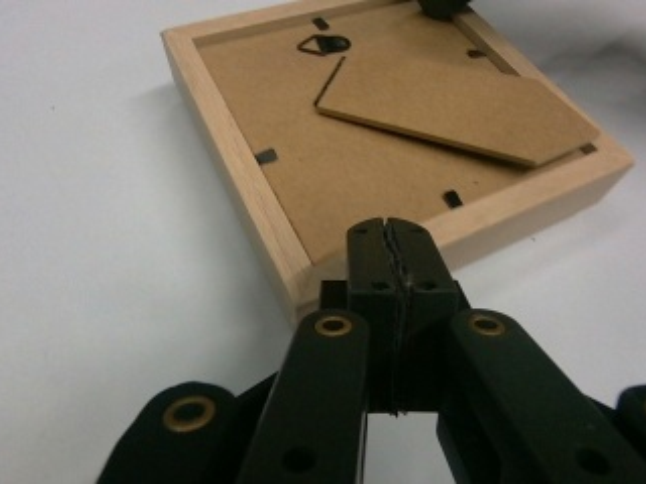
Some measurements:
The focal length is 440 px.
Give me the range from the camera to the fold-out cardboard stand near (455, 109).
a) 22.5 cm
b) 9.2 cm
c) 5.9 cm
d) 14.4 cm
d
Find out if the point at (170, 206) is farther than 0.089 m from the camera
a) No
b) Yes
b
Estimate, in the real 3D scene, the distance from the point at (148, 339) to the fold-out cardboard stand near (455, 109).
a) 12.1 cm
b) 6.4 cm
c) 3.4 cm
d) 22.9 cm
a
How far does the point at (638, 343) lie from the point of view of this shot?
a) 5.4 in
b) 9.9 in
a
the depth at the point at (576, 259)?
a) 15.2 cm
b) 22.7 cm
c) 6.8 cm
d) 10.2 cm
a
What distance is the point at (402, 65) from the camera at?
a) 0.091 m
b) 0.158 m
b
